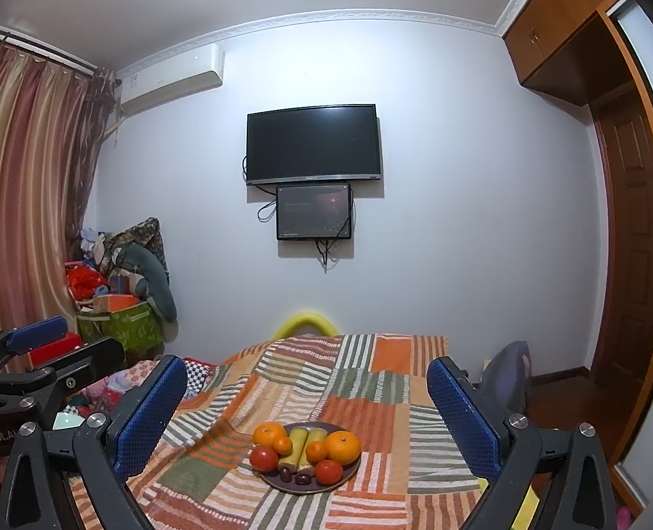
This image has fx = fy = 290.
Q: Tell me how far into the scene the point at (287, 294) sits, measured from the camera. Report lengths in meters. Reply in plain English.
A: Roughly 1.61 m.
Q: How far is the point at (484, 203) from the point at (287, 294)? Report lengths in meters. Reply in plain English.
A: It's about 1.26 m.
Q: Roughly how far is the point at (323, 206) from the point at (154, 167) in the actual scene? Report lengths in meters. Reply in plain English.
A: Straight line: 1.22 m.
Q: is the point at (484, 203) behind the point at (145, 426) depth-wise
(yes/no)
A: Yes
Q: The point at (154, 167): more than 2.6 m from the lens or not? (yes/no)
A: No
